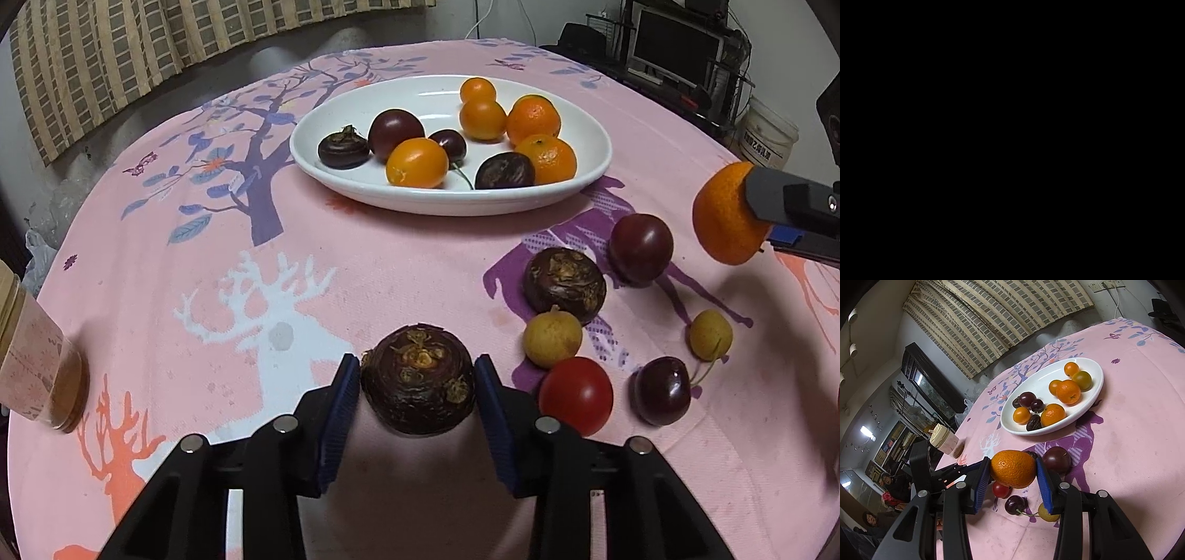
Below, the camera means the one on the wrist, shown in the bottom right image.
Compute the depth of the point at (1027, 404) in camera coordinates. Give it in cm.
30 cm.
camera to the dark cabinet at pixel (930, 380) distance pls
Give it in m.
Maybe 1.39 m.
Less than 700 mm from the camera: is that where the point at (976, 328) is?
Nope.
